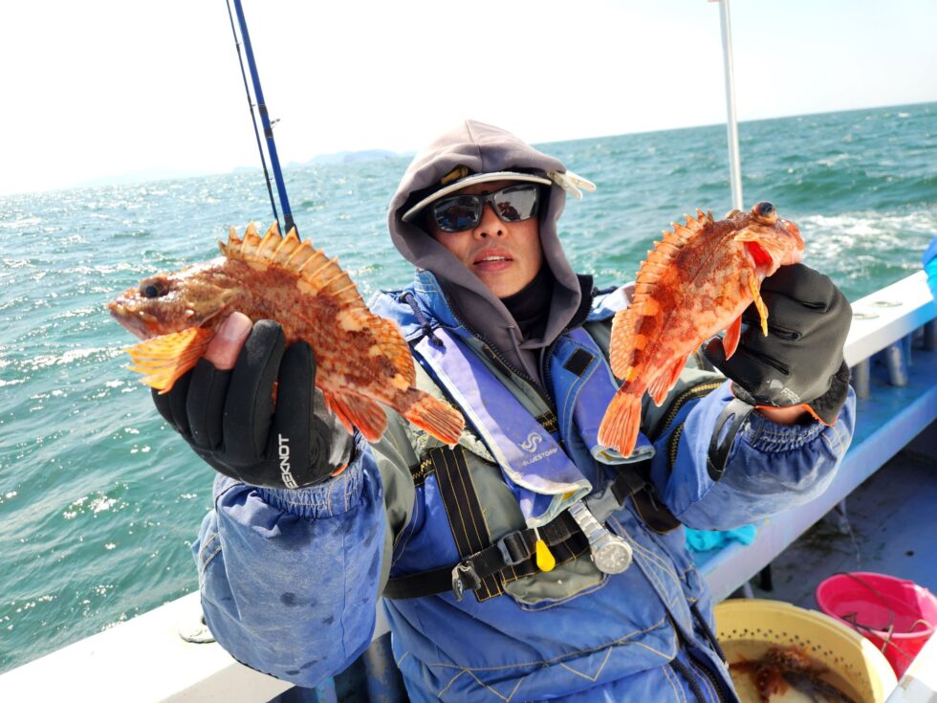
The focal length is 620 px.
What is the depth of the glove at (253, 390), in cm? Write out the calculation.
Edges: (212, 340), (342, 471)
Real span ≈ 12.7 cm
Apparent span = √((342 - 212)² + (471 - 340)²) = 185 px
Distance = focal length × real span / apparent span = 620 × 12.7 / 185 = 42.6 cm
